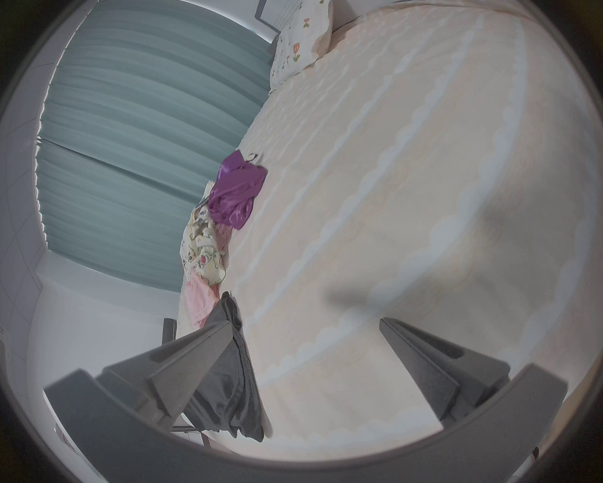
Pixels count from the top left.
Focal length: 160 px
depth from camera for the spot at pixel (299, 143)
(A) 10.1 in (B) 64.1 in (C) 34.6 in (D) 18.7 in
A
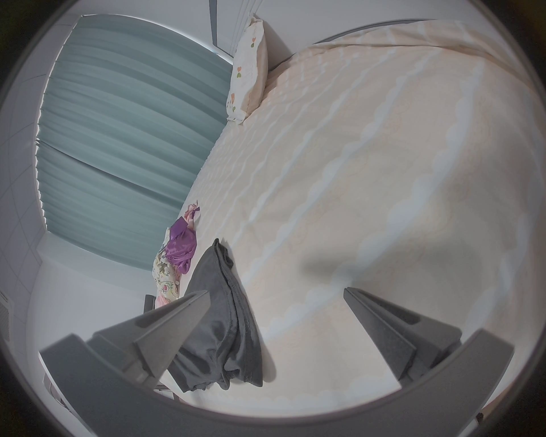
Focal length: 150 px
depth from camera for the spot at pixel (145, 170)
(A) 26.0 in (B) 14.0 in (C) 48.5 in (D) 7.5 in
C
